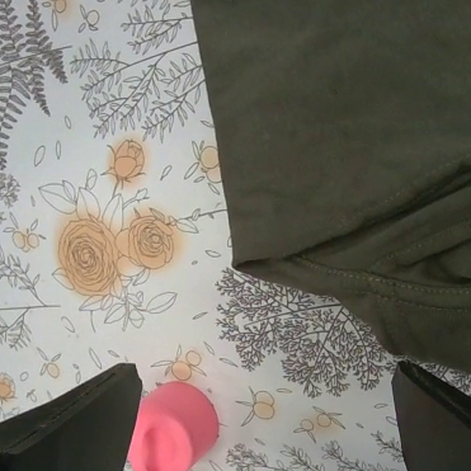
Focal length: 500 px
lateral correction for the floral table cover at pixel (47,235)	Left
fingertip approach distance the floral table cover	4.8 inches
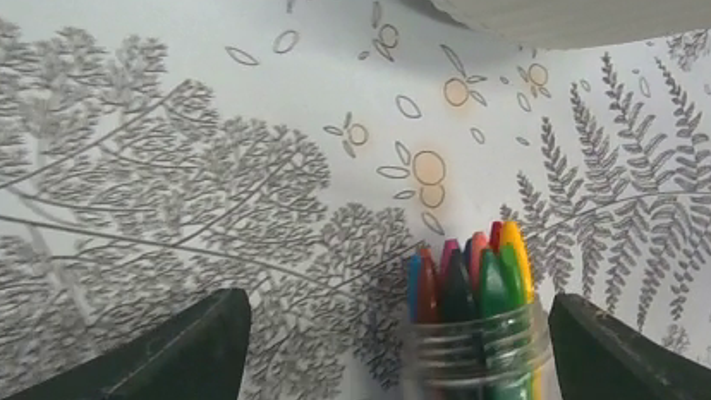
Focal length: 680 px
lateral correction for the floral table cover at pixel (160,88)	Left
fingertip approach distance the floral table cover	1.4 inches
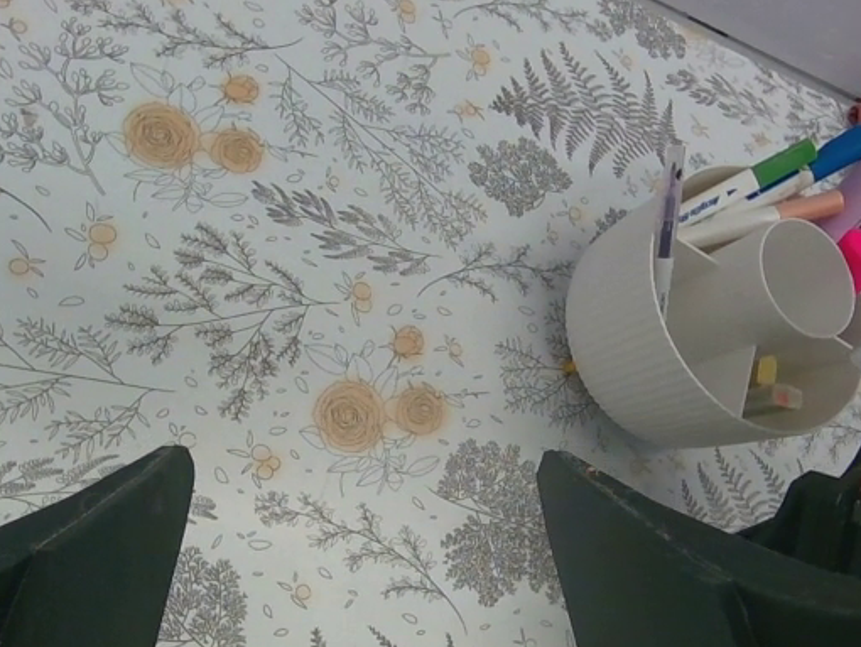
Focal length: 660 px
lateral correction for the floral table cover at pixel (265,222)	Left
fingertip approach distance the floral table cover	8.6 inches
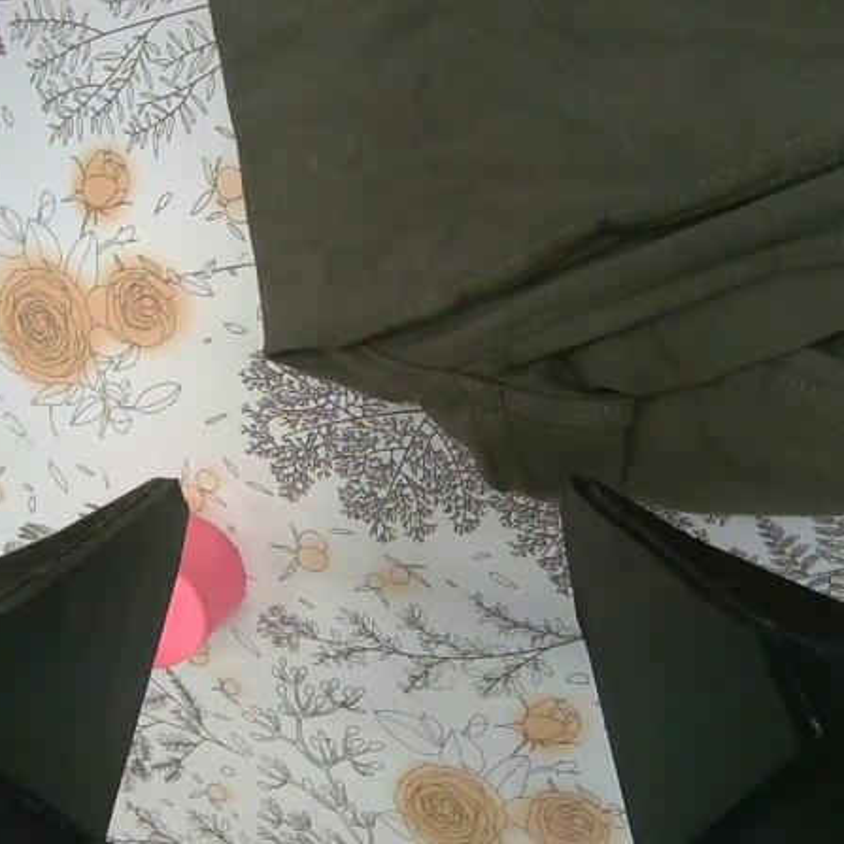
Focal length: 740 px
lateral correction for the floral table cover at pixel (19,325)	Left
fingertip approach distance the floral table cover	4.0 inches
